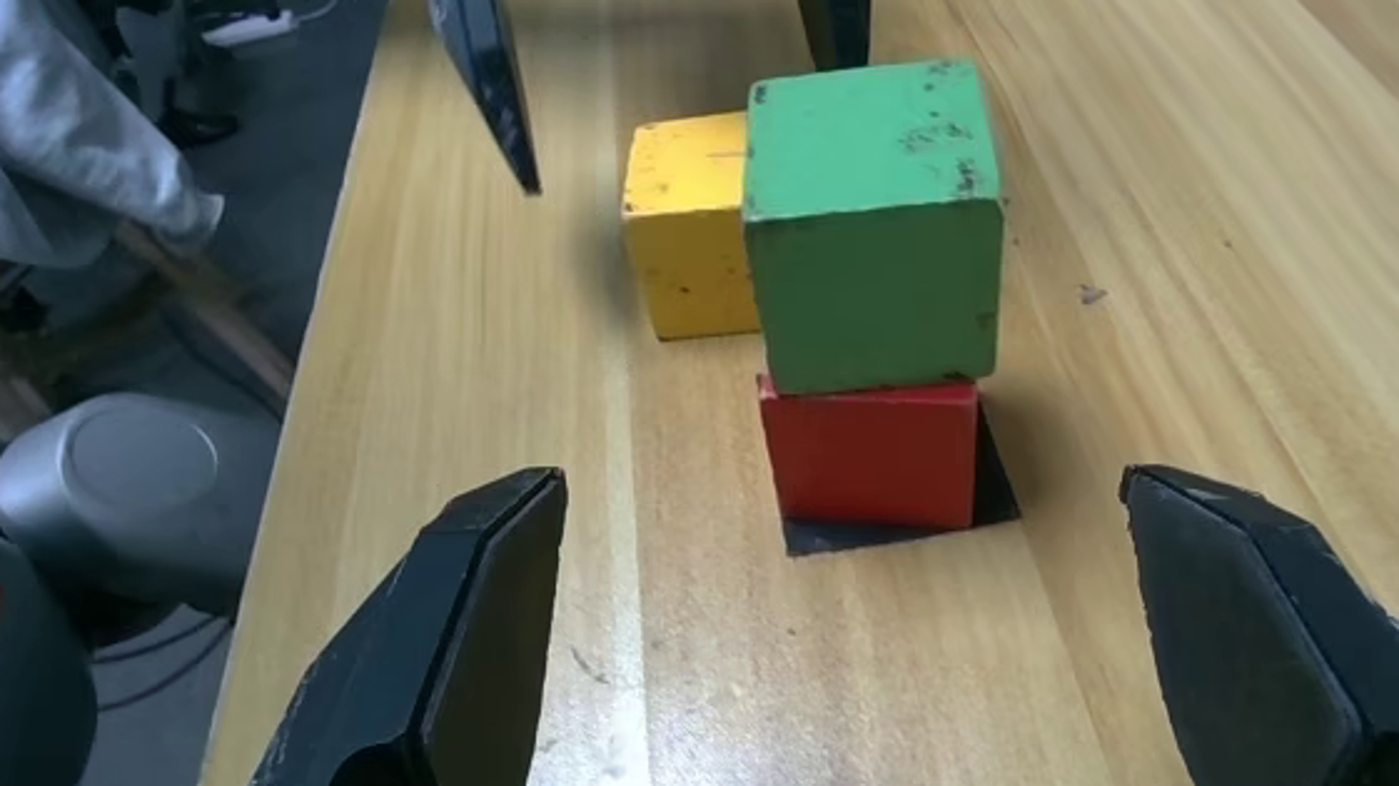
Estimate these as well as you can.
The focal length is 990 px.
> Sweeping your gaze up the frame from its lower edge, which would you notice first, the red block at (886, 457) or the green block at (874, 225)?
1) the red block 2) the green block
1)
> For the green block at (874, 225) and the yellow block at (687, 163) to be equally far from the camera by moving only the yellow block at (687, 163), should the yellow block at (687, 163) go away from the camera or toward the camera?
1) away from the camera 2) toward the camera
2)
